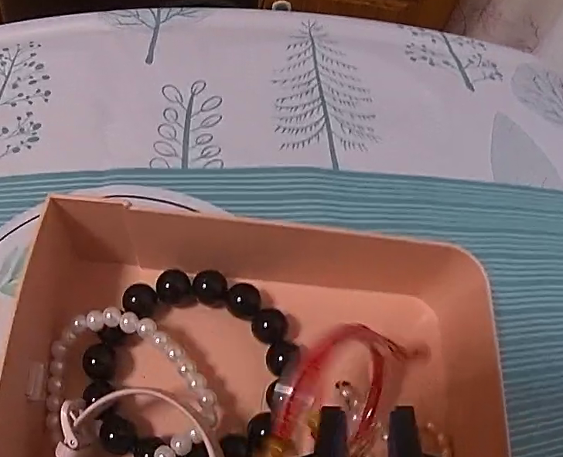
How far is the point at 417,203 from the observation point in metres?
0.254

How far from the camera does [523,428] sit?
18.8 cm

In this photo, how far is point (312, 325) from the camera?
0.204m

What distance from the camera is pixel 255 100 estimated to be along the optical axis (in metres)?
0.282

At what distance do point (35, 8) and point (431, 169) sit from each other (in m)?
0.815

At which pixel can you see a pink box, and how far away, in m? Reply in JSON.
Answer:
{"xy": [267, 226], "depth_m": 0.179}

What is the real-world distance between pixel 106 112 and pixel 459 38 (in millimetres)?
284

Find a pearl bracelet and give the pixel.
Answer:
(104,319)

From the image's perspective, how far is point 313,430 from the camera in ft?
0.567

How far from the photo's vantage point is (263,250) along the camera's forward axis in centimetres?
19.3

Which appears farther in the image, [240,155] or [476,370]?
[240,155]

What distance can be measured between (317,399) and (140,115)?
18.4 cm

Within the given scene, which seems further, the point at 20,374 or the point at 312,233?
the point at 312,233

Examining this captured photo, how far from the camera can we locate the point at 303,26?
1.093 feet

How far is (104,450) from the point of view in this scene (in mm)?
157

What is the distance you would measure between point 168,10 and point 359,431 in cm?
31.2

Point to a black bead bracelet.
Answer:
(220, 284)

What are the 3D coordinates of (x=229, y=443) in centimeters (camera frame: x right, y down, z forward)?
(-2.1, 7.7, 16.2)

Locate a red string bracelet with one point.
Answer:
[359, 339]

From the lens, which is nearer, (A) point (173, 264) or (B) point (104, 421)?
(B) point (104, 421)

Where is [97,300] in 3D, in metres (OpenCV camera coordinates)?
(-0.082, 0.029, 0.198)
